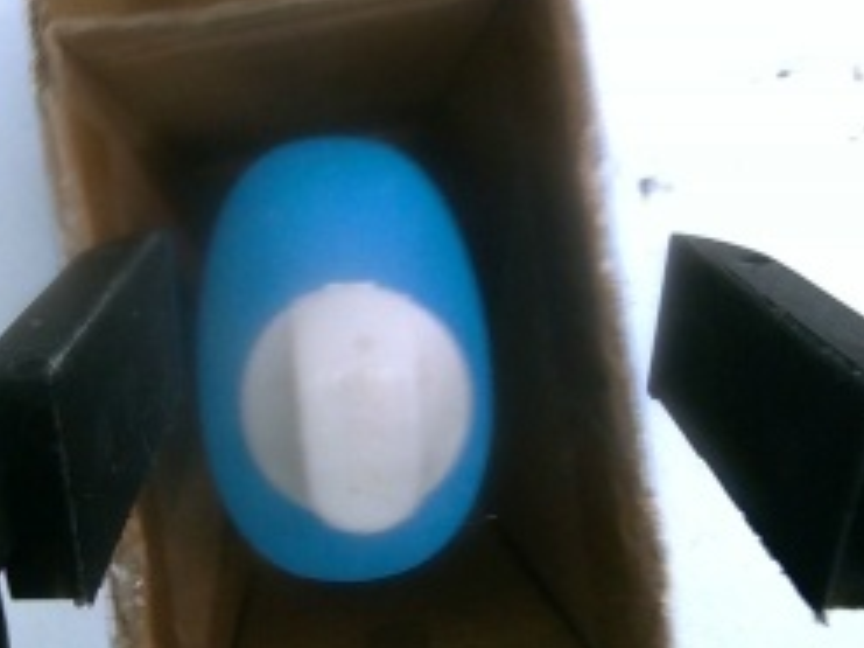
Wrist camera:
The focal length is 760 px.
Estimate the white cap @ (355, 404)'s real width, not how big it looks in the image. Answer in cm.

3.2 cm

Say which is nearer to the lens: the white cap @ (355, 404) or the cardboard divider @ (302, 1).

the white cap

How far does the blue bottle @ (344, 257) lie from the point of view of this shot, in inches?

4.8 in

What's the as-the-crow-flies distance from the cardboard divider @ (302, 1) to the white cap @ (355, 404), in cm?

8.3 cm

